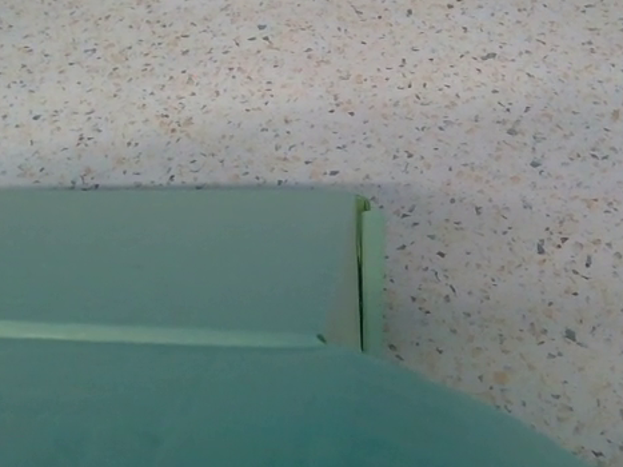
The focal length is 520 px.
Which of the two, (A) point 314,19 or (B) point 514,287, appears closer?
(B) point 514,287

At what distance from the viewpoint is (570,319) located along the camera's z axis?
16.4 cm

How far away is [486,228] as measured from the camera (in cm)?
18.4

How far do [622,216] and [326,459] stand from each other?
0.528 ft

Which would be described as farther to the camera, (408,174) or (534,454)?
(408,174)

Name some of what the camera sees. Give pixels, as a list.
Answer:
- box [134,256]

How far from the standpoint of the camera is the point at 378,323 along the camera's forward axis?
168mm

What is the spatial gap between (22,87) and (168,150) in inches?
3.46

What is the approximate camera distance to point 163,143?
221 mm

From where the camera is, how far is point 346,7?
0.253 meters

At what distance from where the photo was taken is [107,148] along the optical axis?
22.4cm

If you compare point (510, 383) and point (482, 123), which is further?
point (482, 123)

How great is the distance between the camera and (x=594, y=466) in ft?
0.472

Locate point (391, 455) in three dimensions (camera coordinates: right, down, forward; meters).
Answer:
(0.011, 0.029, 0.069)

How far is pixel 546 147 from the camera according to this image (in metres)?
0.198

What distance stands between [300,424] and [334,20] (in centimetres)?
21.7

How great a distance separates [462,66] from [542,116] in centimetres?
4.3

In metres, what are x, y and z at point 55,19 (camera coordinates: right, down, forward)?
(-0.132, -0.111, 0.272)
